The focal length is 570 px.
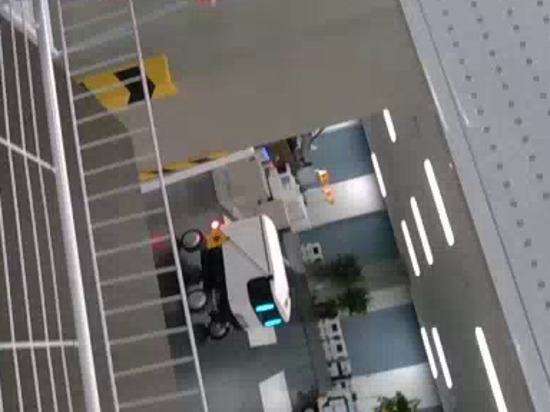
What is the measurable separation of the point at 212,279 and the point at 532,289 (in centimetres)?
371.2

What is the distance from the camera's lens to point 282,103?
2.02 metres

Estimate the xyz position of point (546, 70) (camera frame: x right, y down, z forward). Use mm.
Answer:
(220, -111, 482)

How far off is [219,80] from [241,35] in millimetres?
172

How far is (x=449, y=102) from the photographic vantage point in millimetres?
484

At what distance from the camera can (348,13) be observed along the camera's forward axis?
1609 millimetres

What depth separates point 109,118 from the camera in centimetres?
125.2

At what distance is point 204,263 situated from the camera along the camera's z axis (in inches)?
162.53

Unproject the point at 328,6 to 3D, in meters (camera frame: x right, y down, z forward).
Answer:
(0.149, -0.569, 1.623)

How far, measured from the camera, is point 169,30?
168.7 centimetres

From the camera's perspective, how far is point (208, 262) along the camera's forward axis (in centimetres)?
411.0

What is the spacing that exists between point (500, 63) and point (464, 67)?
0.093 feet

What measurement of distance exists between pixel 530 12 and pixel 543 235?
0.19 meters

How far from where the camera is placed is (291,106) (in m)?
2.06

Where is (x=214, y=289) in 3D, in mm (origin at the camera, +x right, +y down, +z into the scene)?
(-444, 604, 4050)

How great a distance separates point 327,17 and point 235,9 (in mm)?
273

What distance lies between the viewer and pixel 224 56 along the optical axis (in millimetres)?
1640

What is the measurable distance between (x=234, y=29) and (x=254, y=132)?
24.11 inches
